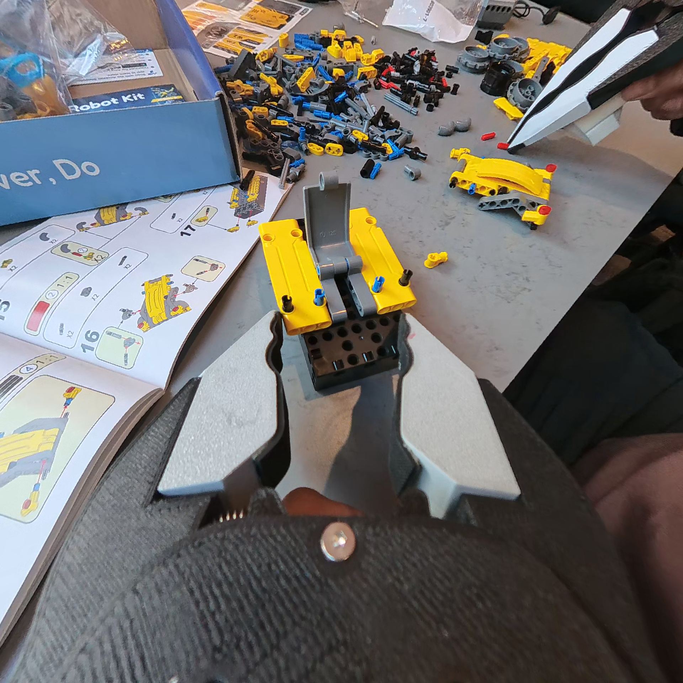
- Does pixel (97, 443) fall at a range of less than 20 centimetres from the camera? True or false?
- True.
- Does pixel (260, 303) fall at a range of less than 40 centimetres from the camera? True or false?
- True.
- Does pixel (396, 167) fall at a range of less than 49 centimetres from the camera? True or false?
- True.
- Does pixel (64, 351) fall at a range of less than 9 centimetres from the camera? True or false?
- False.
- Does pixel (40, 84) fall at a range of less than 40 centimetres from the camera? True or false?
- True.
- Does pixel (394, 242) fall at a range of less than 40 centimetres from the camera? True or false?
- True.
